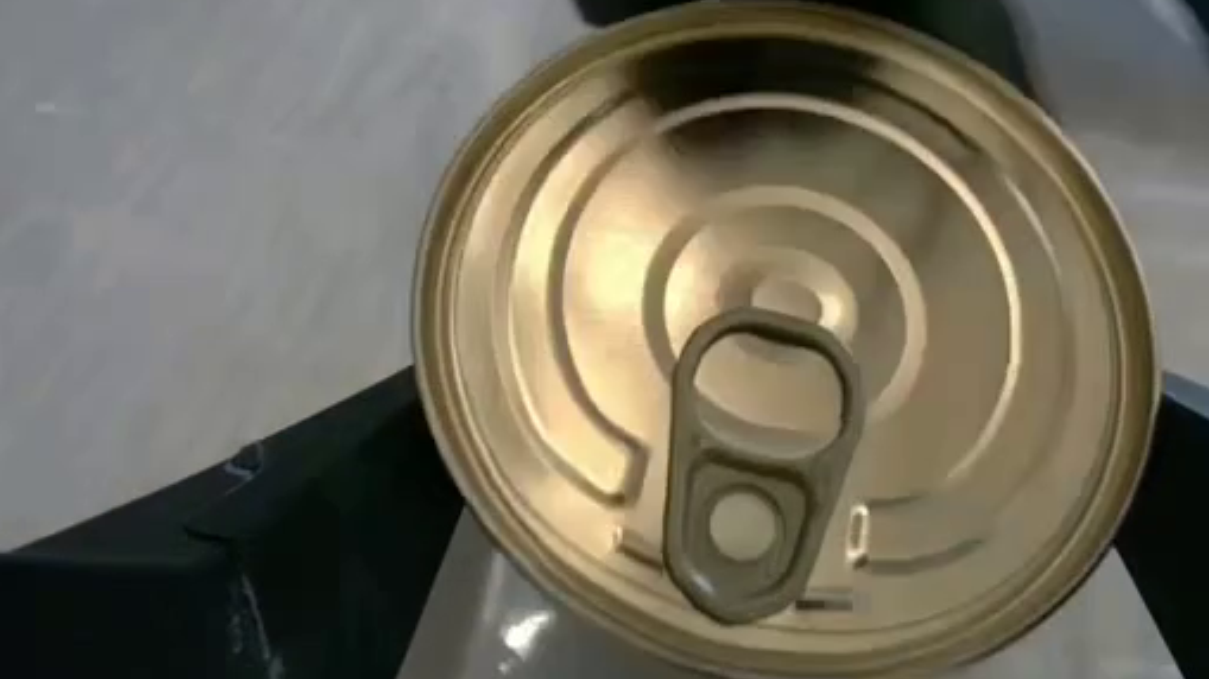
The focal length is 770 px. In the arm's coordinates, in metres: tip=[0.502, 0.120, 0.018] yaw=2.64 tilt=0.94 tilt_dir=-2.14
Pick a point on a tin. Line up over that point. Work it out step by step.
Tin: at (777, 328)
Spot straight below the gripper: (793, 391)
Gap right in the image ≈ -0.007 m
Gap up in the image ≈ -0.006 m, after correcting for the viewing angle (in raw pixels, the point is above the landing spot)
Image right, in the arm's axes = (cos(yaw), sin(yaw)) = (cos(2.64), sin(2.64)) = (-0.877, 0.481)
Image up, in the arm's axes = (-sin(yaw), cos(yaw)) = (-0.481, -0.877)
Move = gap right × image right + gap up × image up = -0.007 × (-0.877, 0.481) + (-0.006) × (-0.481, -0.877) = (0.009, 0.002) m
New position = tip + move = (0.502, 0.120) + (0.009, 0.002) = (0.511, 0.122) m
Length of the move = √(0.009² + 0.002²) = 0.009 m
Lined up before moving (within 0.02 m)? 0.009 < 0.02, so yes
